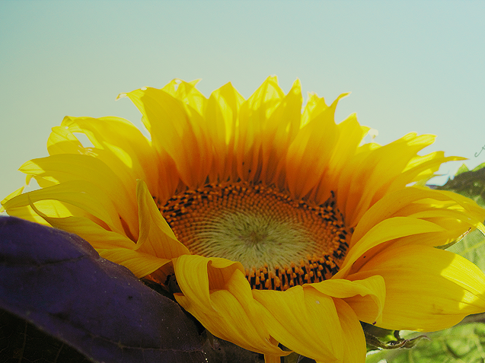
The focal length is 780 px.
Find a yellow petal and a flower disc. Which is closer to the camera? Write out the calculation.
Yellow petal: pixel (429, 288), depth ≈ 31.4 cm
Flower disc: pixel (260, 232), depth ≈ 41.2 cm
Depths: 31.4 < 41.2
Closer: yellow petal
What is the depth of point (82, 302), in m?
0.253
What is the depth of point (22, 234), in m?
0.253
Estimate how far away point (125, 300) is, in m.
0.262
